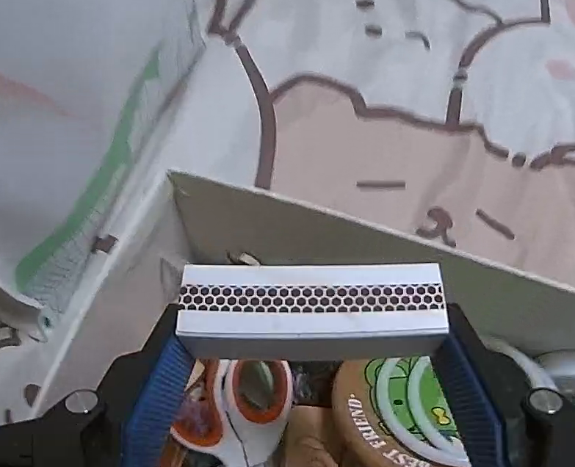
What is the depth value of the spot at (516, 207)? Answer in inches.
I'd estimate 12.2 in.
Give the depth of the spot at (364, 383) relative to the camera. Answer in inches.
I'd estimate 7.8 in.
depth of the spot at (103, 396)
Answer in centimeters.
Around 8.2 cm.
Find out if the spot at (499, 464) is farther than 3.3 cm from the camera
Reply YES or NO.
YES.
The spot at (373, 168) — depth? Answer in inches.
It's about 12.6 in away.
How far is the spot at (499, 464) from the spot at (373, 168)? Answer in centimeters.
Roughly 26.9 cm.
